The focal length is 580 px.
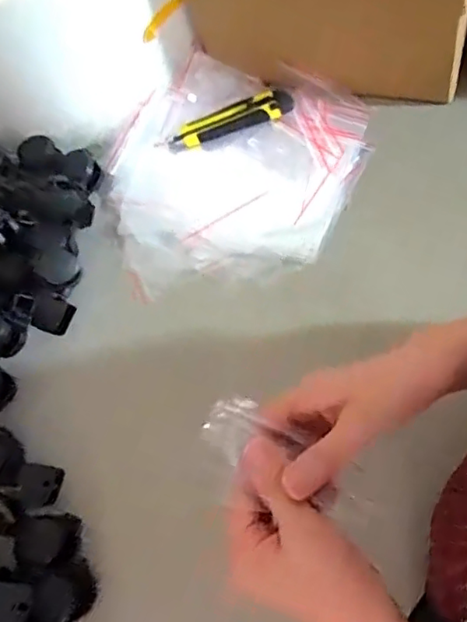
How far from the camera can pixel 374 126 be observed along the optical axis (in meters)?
0.668

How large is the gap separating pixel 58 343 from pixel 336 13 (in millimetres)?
470

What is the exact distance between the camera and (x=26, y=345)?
2.127 ft

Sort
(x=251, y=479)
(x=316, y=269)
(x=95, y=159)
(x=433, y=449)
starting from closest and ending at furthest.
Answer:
(x=251, y=479)
(x=433, y=449)
(x=316, y=269)
(x=95, y=159)

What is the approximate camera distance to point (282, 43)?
684 millimetres

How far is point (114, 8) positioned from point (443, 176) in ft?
1.330

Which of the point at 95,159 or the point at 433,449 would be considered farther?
the point at 95,159

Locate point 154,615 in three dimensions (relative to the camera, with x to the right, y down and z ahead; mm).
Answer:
(-59, 251, 506)

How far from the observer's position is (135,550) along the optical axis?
525 millimetres

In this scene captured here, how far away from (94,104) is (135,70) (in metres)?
0.063

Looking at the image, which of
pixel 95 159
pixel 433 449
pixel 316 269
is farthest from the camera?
pixel 95 159

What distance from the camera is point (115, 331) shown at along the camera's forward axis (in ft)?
2.086

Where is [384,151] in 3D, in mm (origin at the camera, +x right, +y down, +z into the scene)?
(183, -191, 658)

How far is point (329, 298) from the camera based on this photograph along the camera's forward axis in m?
0.595

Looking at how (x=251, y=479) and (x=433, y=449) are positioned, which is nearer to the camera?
(x=251, y=479)

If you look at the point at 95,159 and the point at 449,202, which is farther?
the point at 95,159

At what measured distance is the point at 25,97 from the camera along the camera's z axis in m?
0.695

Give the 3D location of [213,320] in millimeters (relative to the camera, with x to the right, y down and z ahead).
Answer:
(-14, 9, 615)

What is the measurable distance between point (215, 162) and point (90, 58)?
17.5cm

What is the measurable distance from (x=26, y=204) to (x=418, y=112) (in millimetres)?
457

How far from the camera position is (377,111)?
67.4 centimetres

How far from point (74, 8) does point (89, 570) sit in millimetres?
552

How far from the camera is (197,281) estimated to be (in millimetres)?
638
